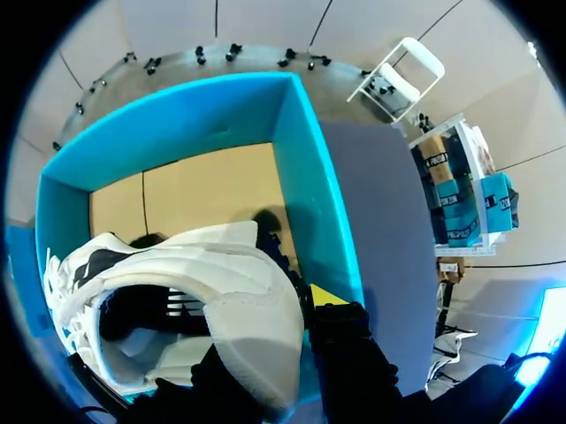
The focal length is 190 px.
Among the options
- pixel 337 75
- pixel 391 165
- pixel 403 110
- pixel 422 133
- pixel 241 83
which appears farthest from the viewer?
pixel 422 133

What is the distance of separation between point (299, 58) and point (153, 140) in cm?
184.2

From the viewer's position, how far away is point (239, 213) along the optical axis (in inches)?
9.60

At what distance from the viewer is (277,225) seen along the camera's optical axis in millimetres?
255

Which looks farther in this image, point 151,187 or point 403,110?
point 403,110

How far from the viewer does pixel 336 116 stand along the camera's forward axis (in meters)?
1.28

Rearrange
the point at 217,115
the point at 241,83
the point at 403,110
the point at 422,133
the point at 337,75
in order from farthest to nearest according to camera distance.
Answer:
the point at 422,133, the point at 337,75, the point at 403,110, the point at 217,115, the point at 241,83

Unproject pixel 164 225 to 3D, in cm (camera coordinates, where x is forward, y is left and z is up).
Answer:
(21.4, 18.4, -1.2)

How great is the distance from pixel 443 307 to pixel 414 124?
1983 mm

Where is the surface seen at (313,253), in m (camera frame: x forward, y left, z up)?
(0.192, -0.019, -0.038)

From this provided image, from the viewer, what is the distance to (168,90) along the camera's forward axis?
0.356ft

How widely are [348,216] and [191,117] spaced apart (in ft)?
0.85

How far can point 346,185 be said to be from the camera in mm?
297

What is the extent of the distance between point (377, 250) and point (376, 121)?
5.072 ft

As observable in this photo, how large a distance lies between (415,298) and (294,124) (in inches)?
15.42

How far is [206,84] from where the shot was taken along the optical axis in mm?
120

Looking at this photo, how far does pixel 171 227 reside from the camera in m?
0.22

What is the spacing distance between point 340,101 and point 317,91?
0.21m

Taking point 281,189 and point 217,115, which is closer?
point 217,115

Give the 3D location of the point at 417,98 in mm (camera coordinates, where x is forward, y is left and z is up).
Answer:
(1036, -993, 966)

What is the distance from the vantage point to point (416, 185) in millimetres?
346

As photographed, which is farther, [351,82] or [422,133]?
[422,133]

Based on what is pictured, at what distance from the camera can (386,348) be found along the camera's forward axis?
0.28 metres
